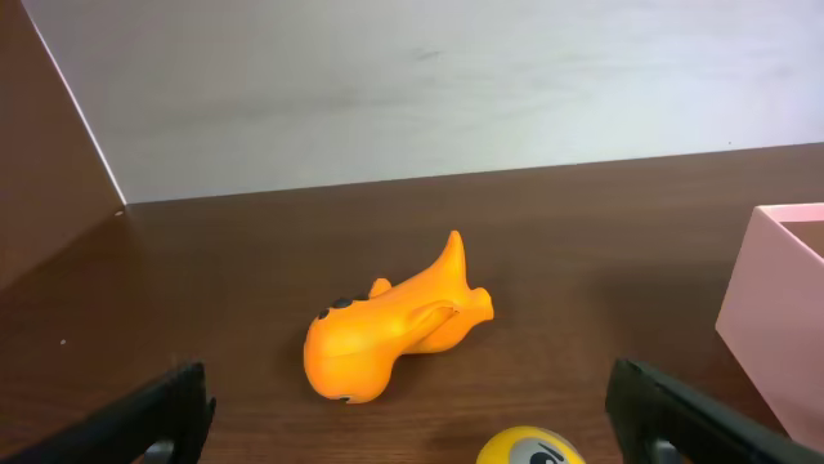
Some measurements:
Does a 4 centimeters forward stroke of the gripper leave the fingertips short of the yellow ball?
Yes
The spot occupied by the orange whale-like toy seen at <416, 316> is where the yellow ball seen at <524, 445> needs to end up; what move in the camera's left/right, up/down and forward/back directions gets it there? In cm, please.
left: 5.0, up: 4.3 and forward: 8.8
